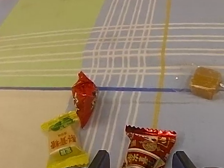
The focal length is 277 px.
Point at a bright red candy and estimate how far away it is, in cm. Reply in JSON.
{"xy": [84, 98], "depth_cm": 20.4}
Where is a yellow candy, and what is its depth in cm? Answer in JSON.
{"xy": [64, 146], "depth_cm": 19.0}
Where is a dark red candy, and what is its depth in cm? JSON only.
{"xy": [143, 166], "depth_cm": 16.8}
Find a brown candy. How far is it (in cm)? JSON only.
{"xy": [205, 82], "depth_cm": 20.1}
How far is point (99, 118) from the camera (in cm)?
21.2
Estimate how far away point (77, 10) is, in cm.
30.9
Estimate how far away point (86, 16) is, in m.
0.298
